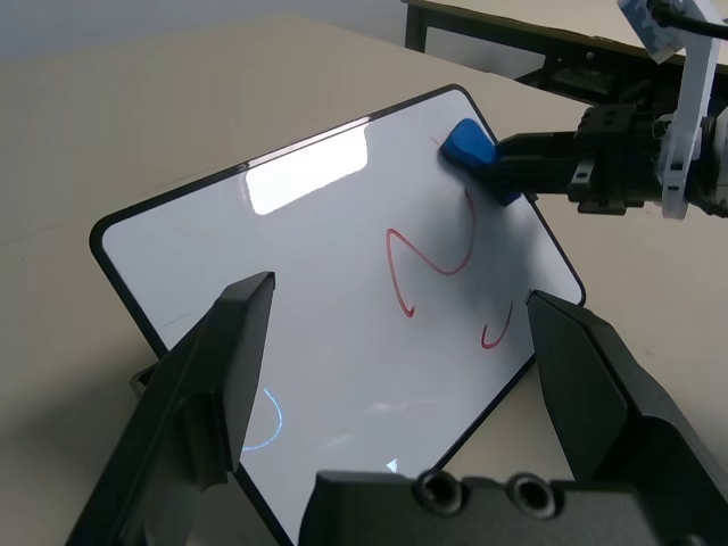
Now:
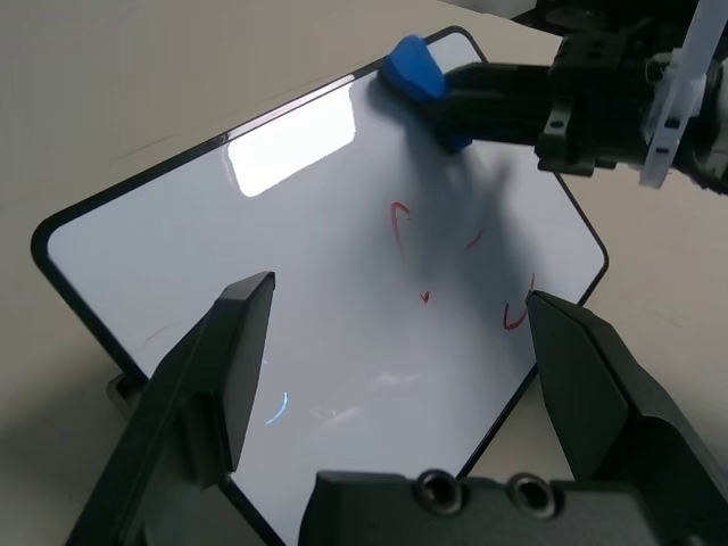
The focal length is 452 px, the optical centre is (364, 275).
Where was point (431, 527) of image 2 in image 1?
on the gripper
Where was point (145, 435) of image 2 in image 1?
on the gripper
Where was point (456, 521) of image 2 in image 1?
on the gripper
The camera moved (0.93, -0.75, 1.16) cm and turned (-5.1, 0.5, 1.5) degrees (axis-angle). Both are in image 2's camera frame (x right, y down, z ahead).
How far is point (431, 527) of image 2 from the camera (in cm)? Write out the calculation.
Same point in image 1: it moves with the camera, so can't triangulate
Depth ~ 5.5 cm
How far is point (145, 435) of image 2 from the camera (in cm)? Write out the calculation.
Same point in image 1: it moves with the camera, so can't triangulate
Depth ~ 6.8 cm
